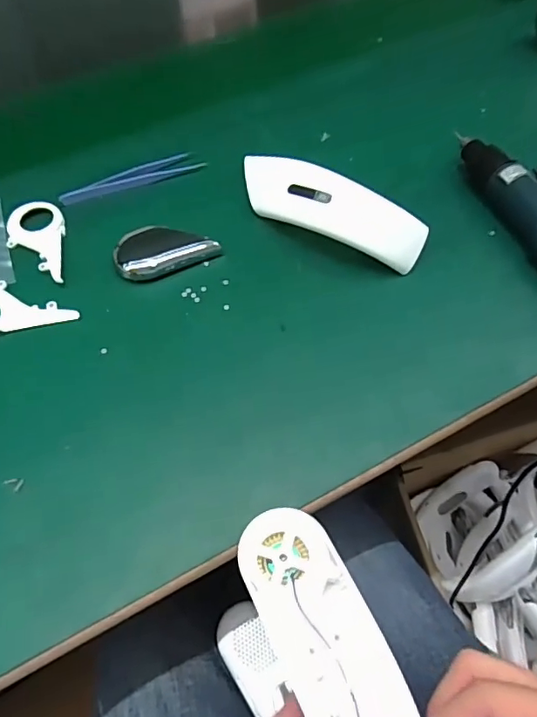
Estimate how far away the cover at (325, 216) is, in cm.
40.8
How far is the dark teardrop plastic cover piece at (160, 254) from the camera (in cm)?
41.1
